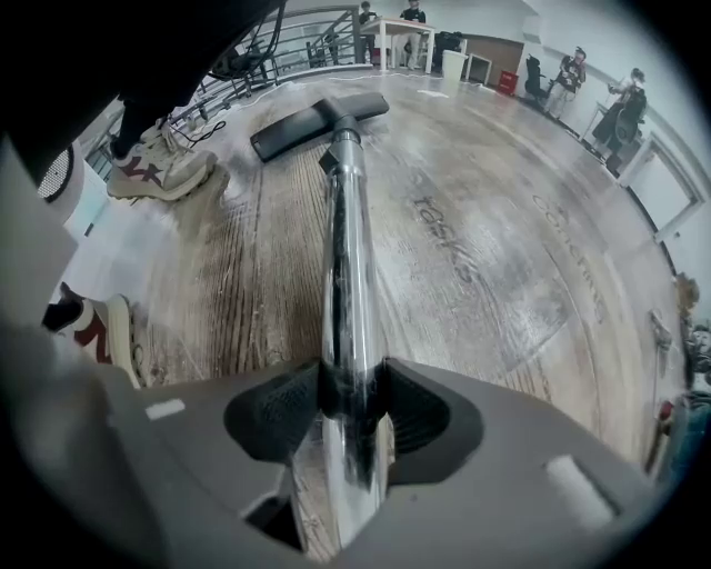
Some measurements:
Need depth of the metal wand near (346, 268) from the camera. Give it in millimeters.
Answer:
102
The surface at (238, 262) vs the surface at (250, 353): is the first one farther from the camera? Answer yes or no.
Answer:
yes
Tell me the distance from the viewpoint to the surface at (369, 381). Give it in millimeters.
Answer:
82
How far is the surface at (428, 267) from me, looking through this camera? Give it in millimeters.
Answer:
125
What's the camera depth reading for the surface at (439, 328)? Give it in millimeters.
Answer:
107
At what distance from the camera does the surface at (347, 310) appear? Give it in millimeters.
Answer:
96
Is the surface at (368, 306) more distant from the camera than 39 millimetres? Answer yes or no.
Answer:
yes
